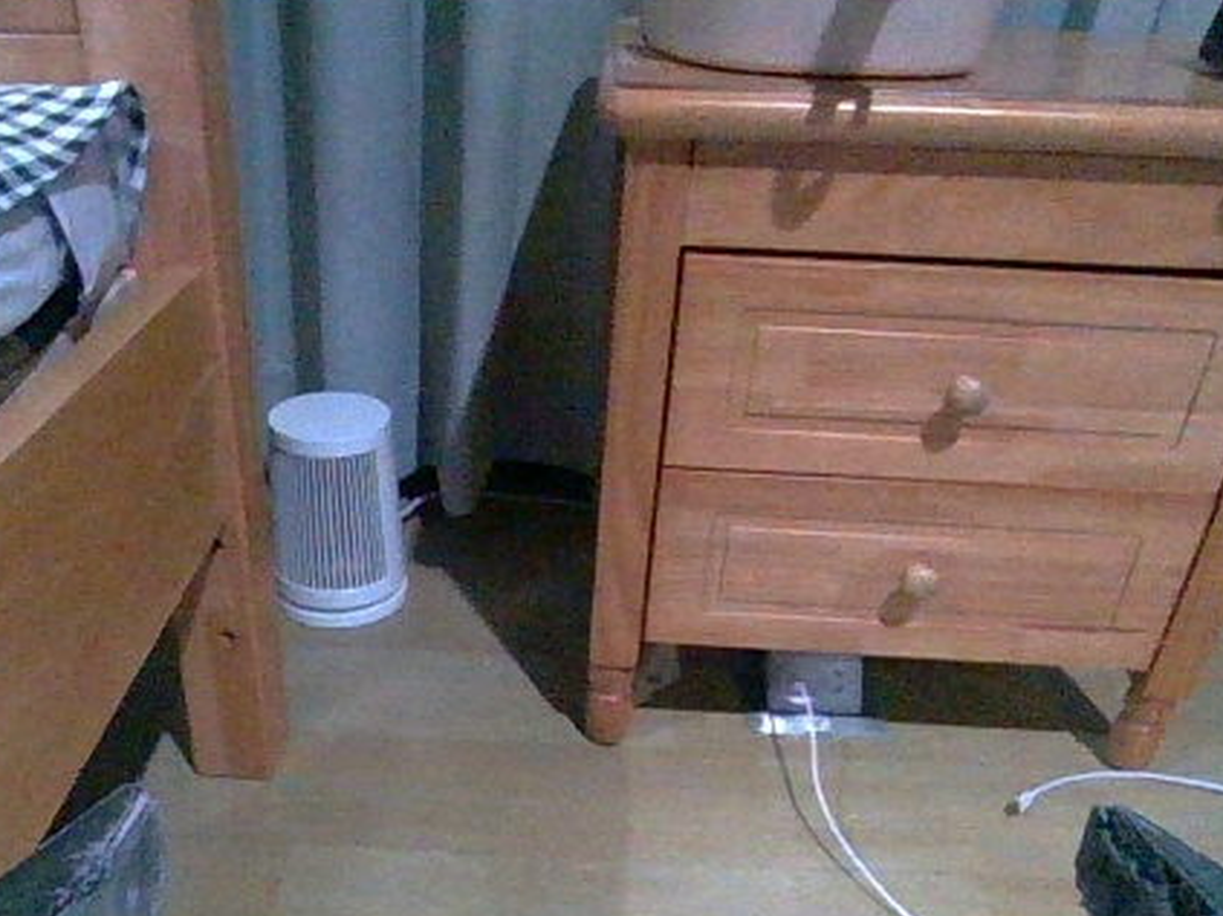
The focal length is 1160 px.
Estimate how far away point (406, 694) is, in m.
1.022
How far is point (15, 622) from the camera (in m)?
0.451
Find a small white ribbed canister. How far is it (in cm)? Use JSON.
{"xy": [339, 567], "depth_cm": 108.1}
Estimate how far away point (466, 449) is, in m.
1.218
